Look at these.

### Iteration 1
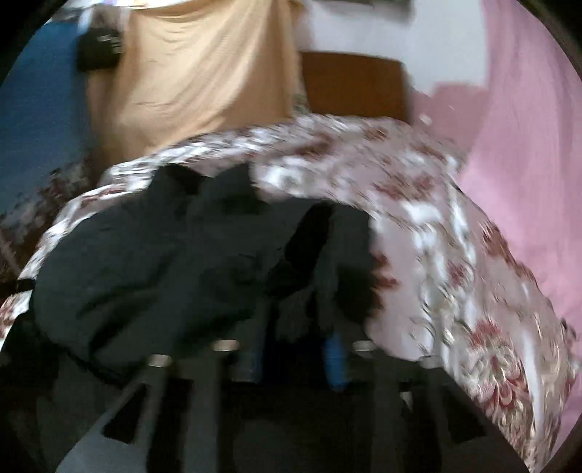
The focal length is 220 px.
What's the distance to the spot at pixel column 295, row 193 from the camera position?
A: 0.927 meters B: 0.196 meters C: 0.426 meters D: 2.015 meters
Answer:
C: 0.426 meters
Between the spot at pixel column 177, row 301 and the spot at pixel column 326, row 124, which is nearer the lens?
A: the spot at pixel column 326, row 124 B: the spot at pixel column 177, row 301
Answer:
B: the spot at pixel column 177, row 301
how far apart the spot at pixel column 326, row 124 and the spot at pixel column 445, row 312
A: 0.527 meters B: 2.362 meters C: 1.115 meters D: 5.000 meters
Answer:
C: 1.115 meters

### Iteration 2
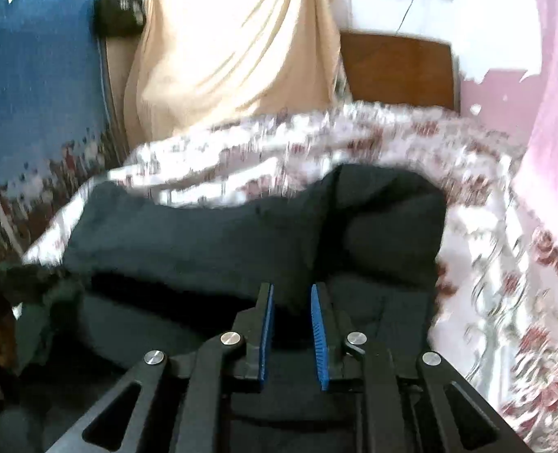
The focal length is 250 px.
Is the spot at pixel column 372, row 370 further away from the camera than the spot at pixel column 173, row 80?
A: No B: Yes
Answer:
A: No
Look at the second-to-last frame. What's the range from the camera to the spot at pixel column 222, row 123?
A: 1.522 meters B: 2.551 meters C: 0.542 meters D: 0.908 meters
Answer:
D: 0.908 meters
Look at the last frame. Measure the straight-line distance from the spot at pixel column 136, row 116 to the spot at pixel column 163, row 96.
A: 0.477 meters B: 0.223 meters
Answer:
B: 0.223 meters
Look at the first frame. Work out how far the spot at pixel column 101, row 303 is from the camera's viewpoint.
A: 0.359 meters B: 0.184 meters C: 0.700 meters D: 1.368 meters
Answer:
B: 0.184 meters
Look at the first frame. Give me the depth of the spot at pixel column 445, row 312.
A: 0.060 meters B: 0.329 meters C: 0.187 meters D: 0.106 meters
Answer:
C: 0.187 meters
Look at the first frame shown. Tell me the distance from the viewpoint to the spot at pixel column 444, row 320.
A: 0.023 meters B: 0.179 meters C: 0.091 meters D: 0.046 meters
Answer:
B: 0.179 meters
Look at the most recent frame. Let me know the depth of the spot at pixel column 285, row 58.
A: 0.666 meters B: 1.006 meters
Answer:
B: 1.006 meters
